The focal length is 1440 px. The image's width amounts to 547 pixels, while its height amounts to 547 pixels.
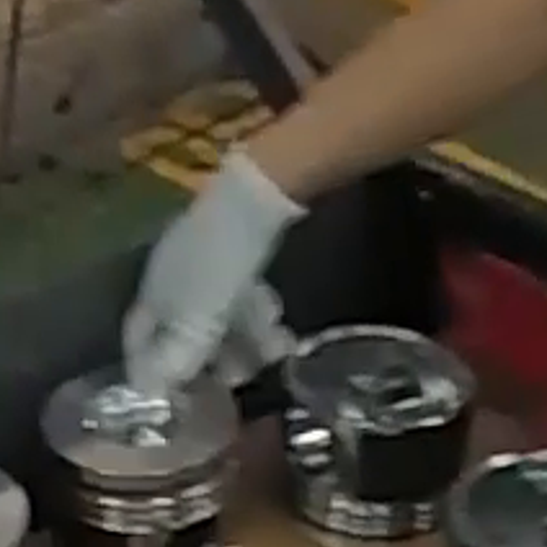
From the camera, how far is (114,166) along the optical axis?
7.857ft

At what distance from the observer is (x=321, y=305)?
3.435 feet

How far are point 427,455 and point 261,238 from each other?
6.17 inches

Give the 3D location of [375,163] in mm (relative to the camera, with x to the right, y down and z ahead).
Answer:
(65, -70, 955)

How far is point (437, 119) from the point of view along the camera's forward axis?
0.919 m

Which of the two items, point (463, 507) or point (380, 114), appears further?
point (380, 114)

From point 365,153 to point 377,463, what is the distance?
0.707 feet

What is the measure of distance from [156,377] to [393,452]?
0.144 metres

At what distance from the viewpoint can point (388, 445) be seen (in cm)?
83.8

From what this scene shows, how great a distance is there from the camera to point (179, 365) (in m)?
0.841

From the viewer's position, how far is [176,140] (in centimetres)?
248.2

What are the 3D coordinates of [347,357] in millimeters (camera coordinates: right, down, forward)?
(46, 52, 907)

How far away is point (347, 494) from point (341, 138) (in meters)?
0.235

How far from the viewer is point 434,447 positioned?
833 mm

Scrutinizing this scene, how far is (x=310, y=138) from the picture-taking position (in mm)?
942

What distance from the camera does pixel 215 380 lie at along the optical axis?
33.85 inches

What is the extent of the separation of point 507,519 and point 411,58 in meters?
0.265

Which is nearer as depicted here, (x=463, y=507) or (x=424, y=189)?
(x=463, y=507)

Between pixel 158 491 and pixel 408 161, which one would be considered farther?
pixel 408 161

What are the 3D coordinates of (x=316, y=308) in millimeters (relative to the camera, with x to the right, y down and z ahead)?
(30, 25, 1051)

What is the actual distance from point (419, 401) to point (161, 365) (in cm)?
16.8
